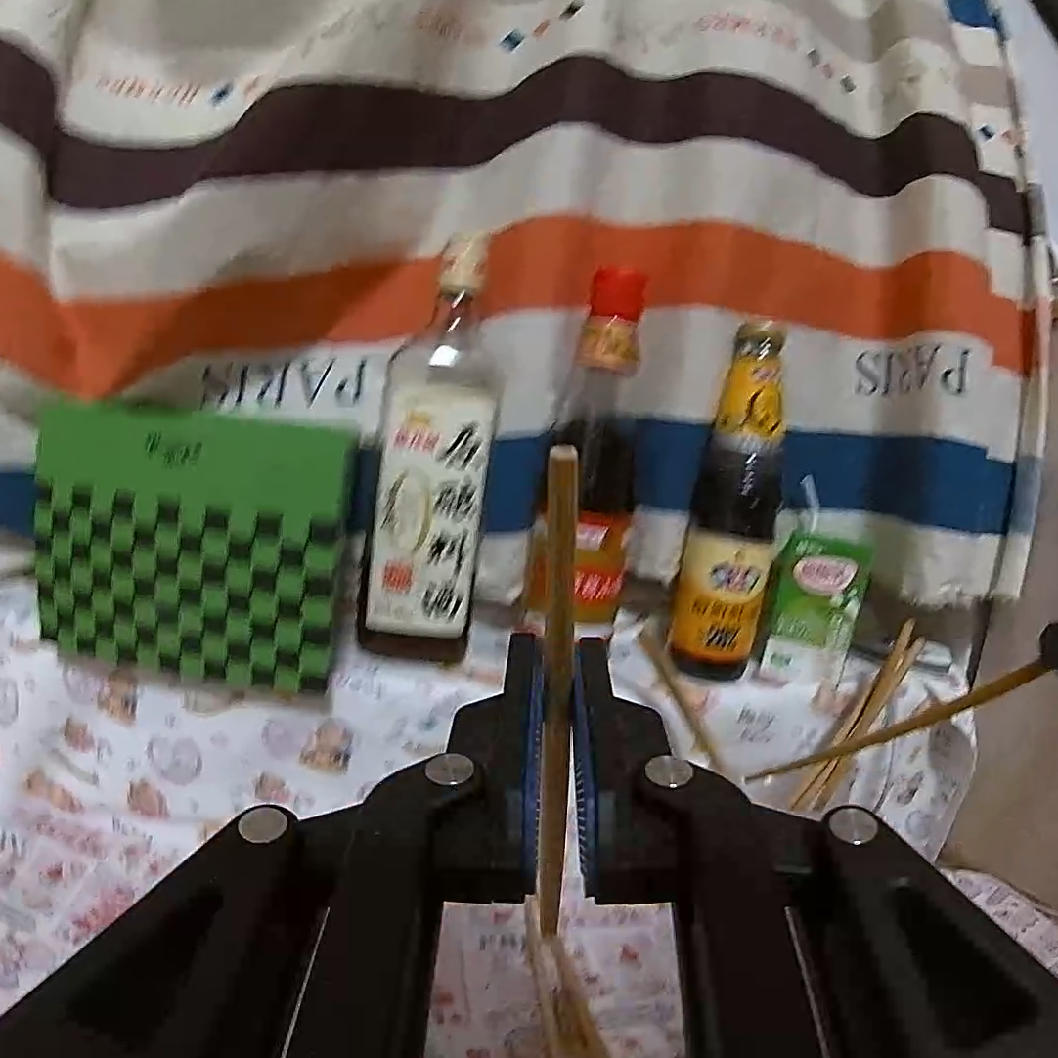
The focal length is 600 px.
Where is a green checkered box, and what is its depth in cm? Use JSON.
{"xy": [190, 539], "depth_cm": 25.5}
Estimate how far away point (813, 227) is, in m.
0.40
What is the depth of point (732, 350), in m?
0.39
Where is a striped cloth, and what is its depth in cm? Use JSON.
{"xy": [162, 124], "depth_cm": 29.8}
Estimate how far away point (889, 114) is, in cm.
38.6
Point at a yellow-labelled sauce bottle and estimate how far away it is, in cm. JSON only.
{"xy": [727, 552], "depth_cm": 38.0}
